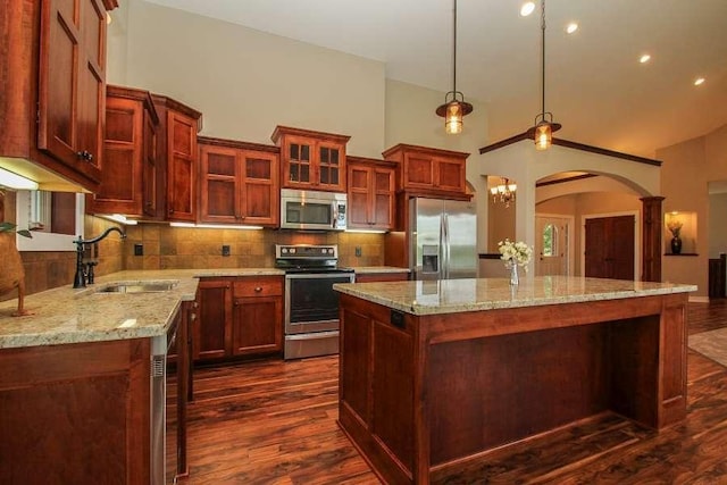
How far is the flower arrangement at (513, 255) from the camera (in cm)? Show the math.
Edge pixels: (499, 252), (533, 252)
Actual size ~ 23.7 cm
Size in pixels = 533 - 499 = 34 px
Focal length ~ 350 px
Depth = focal length * actual size / size in pixels = 350 * 23.7 / 34 = 244.0 cm
